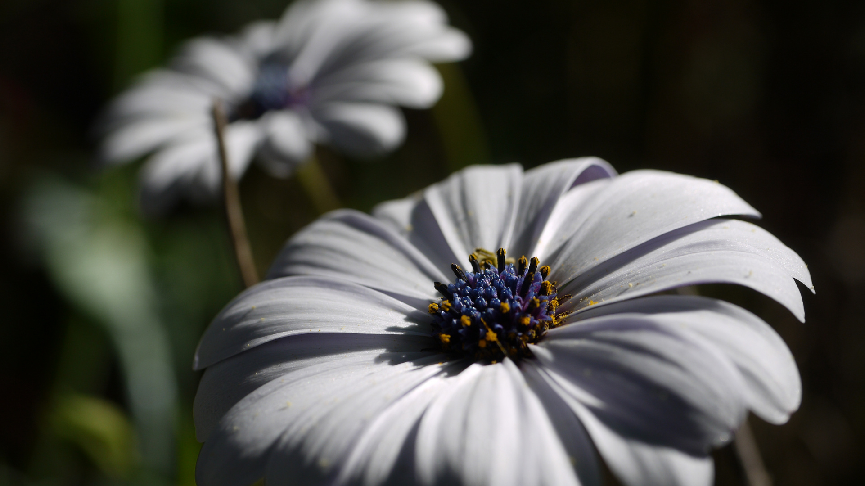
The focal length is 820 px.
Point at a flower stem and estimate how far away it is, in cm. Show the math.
Location: (232, 203)
Opposite edges: (213, 101), (248, 286)
Size in the image = √((248 - 213)² + (286 - 101)²) = 188 px
Real size ≈ 2.3 cm
Distance from the camera = focal length · real size / size in the image = 820 · 2.3 / 188 = 10.0 cm
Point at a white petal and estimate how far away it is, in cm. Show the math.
Location: (687, 268)
Opposite edges: (560, 287), (779, 265)
Size in the image = √((779 - 560)² + (287 - 265)²) = 220 px
Real size ≈ 2.2 cm
Distance from the camera = focal length · real size / size in the image = 820 · 2.2 / 220 = 8.2 cm
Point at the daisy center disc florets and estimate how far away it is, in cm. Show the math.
Location: (495, 307)
Opposite edges: (432, 326), (555, 288)
Size in the image = √((555 - 432)² + (326 - 288)²) = 129 px
Real size ≈ 1.4 cm
Distance from the camera = focal length · real size / size in the image = 820 · 1.4 / 129 = 8.9 cm
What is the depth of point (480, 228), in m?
0.095
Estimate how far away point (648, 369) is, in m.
0.068
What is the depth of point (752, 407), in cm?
6.7
